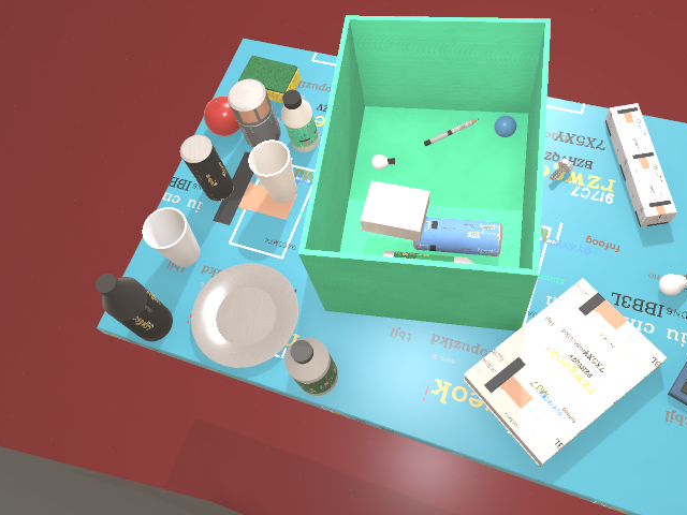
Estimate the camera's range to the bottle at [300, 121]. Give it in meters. 1.125
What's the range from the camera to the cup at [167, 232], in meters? 1.126
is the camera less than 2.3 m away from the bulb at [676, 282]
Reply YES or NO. YES
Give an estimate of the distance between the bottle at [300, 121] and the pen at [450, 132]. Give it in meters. 0.259
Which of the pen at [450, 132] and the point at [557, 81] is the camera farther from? point at [557, 81]
